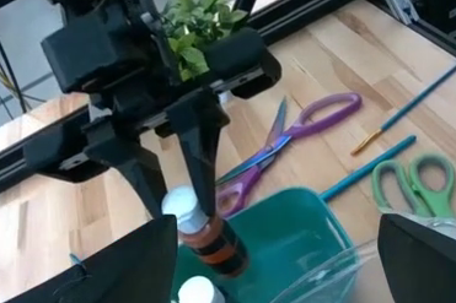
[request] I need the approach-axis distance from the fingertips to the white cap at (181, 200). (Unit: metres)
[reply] Around 0.144 metres
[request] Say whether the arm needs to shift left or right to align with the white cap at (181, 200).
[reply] Left
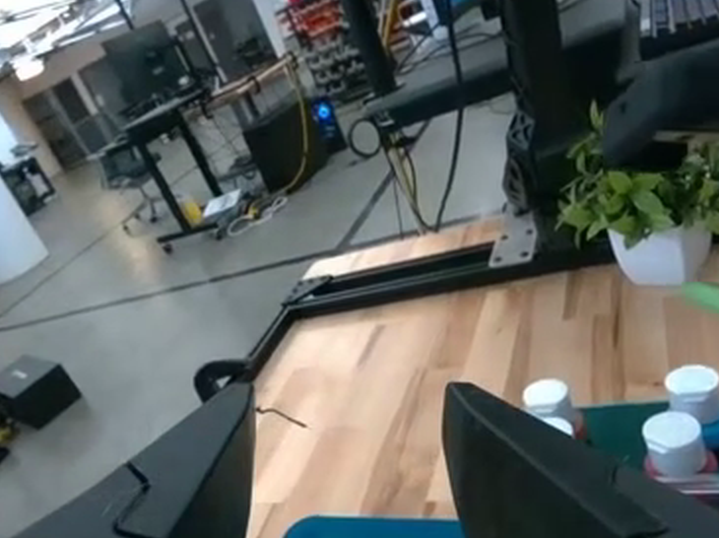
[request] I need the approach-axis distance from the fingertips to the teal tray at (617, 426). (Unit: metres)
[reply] Around 0.264 metres
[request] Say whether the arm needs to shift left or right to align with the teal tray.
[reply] Right
